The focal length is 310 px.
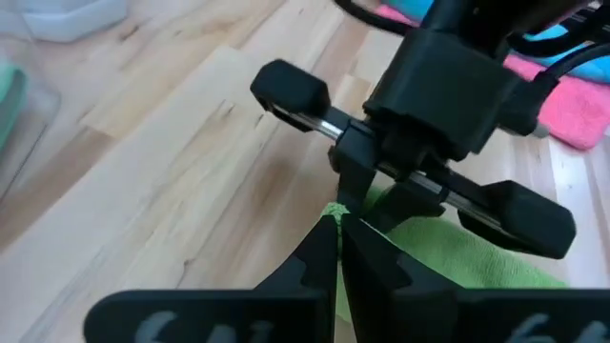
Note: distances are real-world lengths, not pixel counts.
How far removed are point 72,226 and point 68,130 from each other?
8.2cm

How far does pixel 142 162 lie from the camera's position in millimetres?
222

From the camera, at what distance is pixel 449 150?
14.8 cm

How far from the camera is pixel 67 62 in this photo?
0.868ft

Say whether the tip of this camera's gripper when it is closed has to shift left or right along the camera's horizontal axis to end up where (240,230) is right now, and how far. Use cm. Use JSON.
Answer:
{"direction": "left", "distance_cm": 5.5}

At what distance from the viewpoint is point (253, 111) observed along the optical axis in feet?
0.878

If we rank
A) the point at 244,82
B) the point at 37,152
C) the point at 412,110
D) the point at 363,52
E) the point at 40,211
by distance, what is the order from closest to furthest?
the point at 412,110, the point at 40,211, the point at 37,152, the point at 244,82, the point at 363,52

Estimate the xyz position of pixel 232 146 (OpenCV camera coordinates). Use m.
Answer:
(-0.060, -0.022, 0.243)

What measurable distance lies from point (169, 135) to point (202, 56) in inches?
4.02

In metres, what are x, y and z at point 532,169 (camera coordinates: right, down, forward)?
(0.210, -0.005, 0.285)

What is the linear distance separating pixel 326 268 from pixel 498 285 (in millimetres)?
203

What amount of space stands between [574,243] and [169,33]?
0.409 m

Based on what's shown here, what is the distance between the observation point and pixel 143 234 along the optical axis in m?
0.193

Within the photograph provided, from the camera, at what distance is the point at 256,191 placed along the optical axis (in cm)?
22.4

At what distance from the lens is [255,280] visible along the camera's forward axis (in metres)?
0.189

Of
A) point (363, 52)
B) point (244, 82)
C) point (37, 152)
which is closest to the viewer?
point (37, 152)

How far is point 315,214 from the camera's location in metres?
0.222

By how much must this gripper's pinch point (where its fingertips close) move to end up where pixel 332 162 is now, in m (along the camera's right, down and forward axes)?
(0.004, -0.026, 0.068)

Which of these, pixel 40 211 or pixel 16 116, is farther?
pixel 16 116

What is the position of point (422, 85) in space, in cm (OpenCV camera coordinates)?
(5.0, -3.9, 13.4)

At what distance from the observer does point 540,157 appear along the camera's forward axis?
0.973 ft

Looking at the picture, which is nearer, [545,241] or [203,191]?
[545,241]

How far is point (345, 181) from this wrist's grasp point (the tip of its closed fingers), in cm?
6.8

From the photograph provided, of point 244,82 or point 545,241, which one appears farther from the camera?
point 244,82

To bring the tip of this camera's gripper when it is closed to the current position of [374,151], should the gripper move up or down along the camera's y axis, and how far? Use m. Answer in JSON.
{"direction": "up", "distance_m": 0.031}

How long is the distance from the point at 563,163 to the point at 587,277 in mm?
118

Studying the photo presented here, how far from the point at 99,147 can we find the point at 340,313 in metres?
0.204
